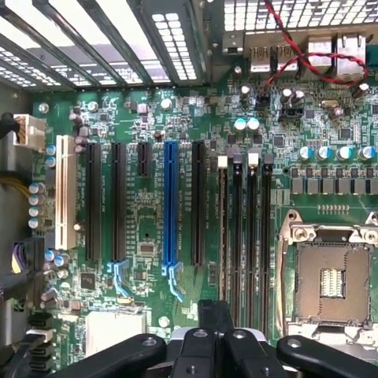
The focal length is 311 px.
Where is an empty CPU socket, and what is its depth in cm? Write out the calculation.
Pixel: (331, 279)
Edge pixels: (331, 324), (334, 243)
Span in the image = sqrt((334 - 331)^2 + (324 - 243)^2) = 81 px
Real span: about 5.8 cm
Distance = focal length * real span / span in the image = 311 * 5.8 / 81 = 22.3 cm
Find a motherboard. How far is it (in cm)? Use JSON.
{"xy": [143, 228], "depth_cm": 23.8}
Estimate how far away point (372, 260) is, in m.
0.216
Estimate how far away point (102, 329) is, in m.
0.234
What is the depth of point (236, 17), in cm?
17.7
